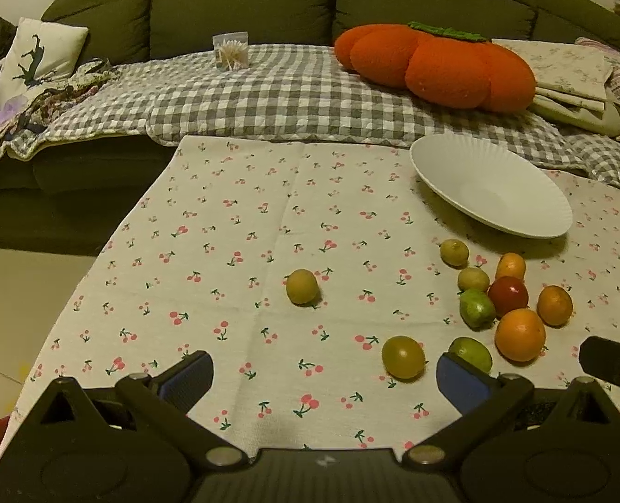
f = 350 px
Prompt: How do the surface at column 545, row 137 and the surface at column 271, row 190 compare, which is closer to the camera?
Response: The surface at column 271, row 190 is closest.

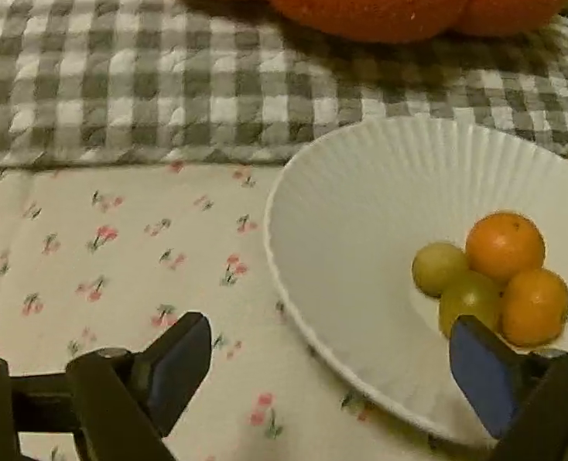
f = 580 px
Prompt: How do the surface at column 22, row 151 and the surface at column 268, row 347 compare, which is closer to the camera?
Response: The surface at column 268, row 347 is closest.

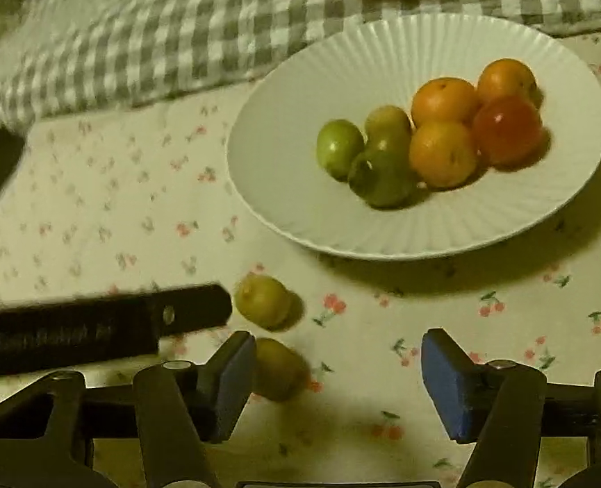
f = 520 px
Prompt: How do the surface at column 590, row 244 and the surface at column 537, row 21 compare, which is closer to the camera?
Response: The surface at column 590, row 244 is closest.

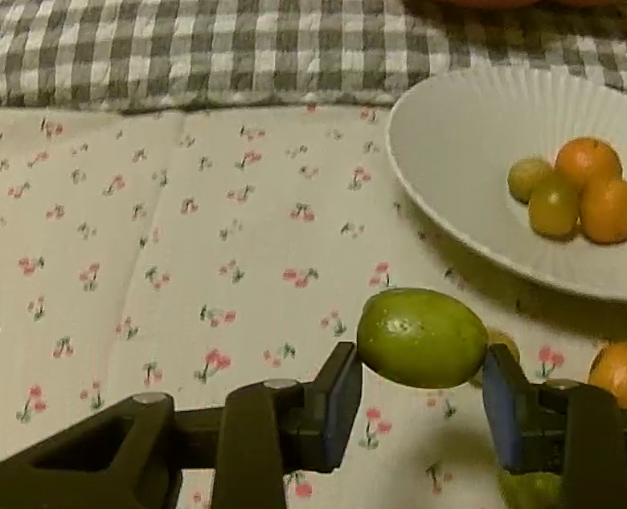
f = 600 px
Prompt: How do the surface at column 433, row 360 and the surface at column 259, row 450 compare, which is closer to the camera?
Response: The surface at column 259, row 450 is closest.

